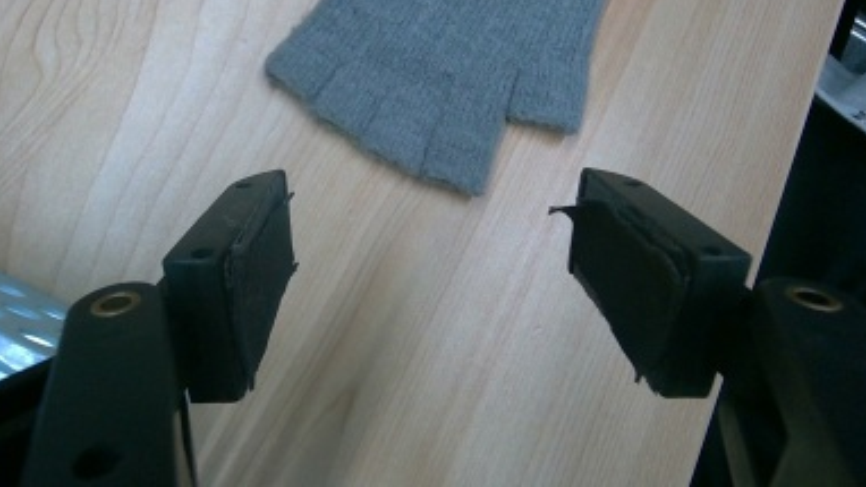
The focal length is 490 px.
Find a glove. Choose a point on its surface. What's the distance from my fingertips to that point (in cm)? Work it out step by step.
Where the fingertips would meet: pixel (423, 194), depth ~ 10.8 cm
Glove: pixel (438, 48), depth ~ 19.4 cm
Forward = object depth - fingertip depth = 19.4 - 10.8 = 8.6 cm
Right of the fingertips ~ 1.0 cm
Down from the fingertips ~ -6.1 cm
Total distance = sqrt(forward**2 + right**2 + down**2) = sqrt(8.6**2 + 1.0**2 + (-6.1)**2) = 10.6 cm
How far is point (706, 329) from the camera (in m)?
0.08
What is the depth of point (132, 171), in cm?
17.4
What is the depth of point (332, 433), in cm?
16.5
